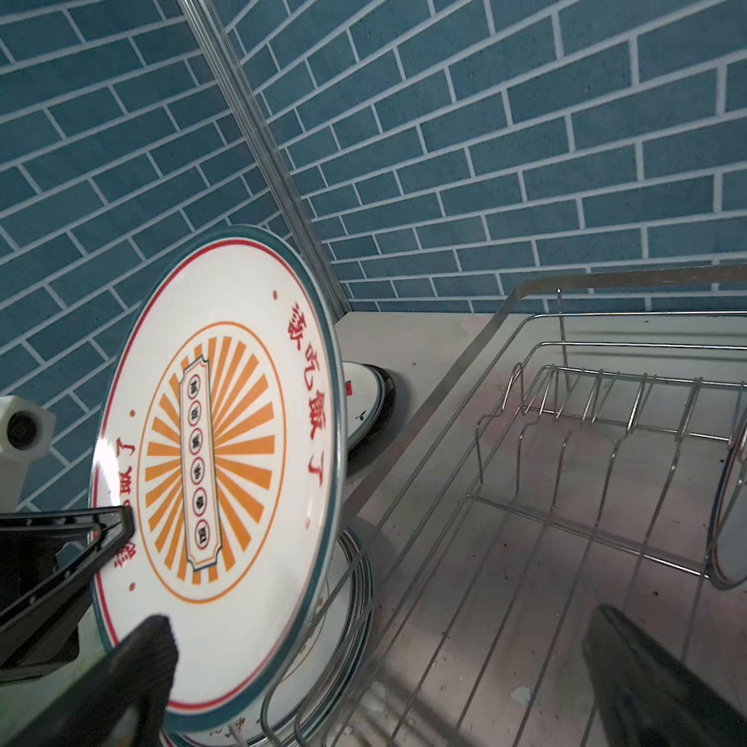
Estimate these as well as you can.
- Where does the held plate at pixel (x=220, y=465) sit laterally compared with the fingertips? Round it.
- The off-center distance of the held plate at pixel (x=220, y=465) from the gripper centerline is 0.06 m left.
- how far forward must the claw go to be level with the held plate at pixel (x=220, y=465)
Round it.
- The approach depth from the fingertips to the held plate at pixel (x=220, y=465) is about 0.08 m.
